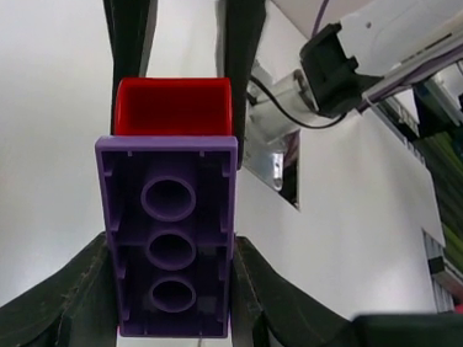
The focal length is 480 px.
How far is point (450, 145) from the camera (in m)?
4.818
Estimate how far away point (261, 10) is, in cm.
16.4
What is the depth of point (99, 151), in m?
0.109
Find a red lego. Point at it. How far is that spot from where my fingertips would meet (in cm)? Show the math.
Where the fingertips would meet: at (174, 246), depth ~ 14.9 cm
Red lego: at (152, 106), depth ~ 13.2 cm
Forward = object depth - fingertip depth = 13.2 - 14.9 = -1.7 cm
Right of the fingertips ~ -0.5 cm
Down from the fingertips ~ -4.0 cm
Total distance = sqrt(forward**2 + right**2 + down**2) = sqrt((-1.7)**2 + (-0.5)**2 + (-4.0)**2) = 4.4 cm
